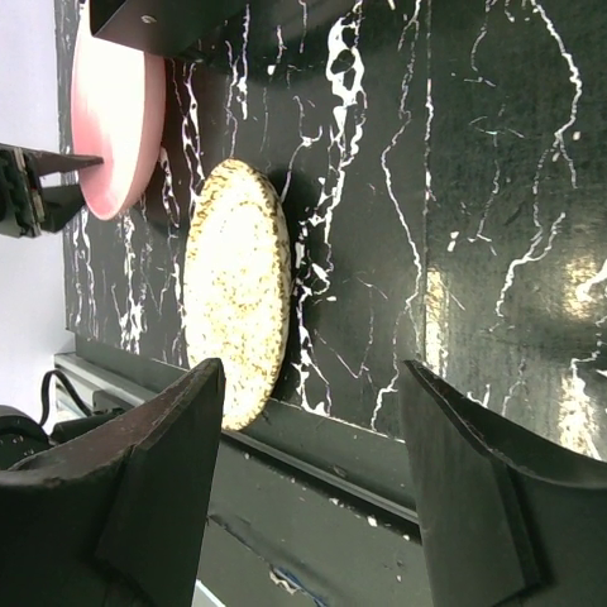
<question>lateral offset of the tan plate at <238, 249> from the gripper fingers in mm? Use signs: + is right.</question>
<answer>-48</answer>
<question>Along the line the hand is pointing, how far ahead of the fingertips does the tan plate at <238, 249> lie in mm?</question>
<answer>150</answer>
